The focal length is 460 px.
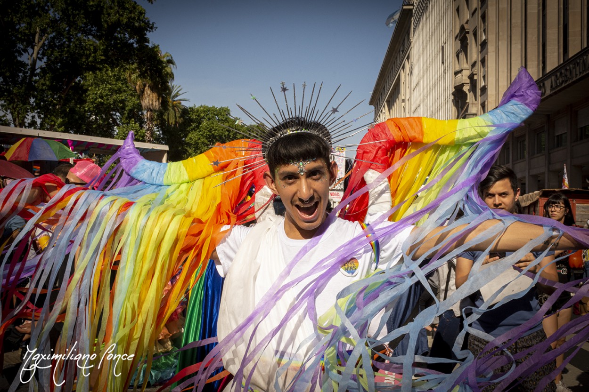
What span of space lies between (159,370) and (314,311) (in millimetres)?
2850

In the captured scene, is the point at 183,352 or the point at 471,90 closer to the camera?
the point at 183,352

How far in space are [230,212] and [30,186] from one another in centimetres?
124

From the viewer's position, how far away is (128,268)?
2.29 m

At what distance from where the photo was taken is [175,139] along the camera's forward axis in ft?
107

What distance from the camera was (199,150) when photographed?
112ft

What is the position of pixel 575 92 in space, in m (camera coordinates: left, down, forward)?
(-9.85, -3.65, 16.12)

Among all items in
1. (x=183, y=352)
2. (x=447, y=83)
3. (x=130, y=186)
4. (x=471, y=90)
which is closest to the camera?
(x=183, y=352)

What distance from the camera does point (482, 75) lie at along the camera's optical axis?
2378 cm

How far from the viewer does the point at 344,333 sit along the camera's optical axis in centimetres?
175

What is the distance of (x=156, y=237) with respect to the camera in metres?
2.33

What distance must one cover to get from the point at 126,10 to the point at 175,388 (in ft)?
53.2

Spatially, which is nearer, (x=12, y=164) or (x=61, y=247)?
(x=61, y=247)

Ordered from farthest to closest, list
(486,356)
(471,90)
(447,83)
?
(447,83)
(471,90)
(486,356)

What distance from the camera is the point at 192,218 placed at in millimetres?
2490

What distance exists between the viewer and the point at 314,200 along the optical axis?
6.45 feet

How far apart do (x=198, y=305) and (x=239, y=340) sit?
38.5 inches

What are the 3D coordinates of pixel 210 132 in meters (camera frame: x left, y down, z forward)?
(6.63, -5.00, 36.47)

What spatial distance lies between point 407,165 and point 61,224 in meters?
2.04

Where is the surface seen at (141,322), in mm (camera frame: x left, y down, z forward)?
(748, 617, 2250)

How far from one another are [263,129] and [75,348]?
1412 mm

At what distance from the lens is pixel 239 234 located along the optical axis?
219 cm

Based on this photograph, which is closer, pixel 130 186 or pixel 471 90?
pixel 130 186
